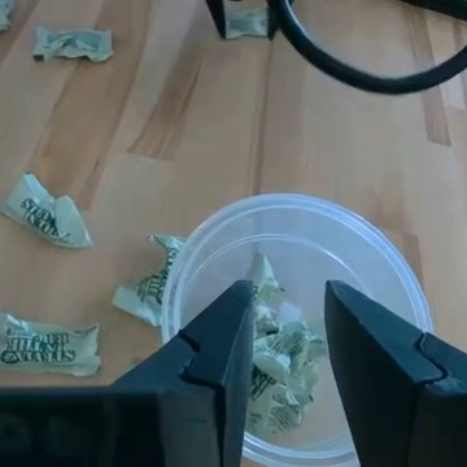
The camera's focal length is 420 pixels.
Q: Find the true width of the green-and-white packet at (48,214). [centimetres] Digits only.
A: 2.5
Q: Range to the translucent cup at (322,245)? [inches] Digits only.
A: 7.9
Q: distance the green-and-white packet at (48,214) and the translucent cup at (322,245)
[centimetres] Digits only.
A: 15.1
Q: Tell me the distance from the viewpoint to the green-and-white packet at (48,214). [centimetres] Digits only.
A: 23.3
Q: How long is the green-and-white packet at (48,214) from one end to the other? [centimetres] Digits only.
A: 5.1
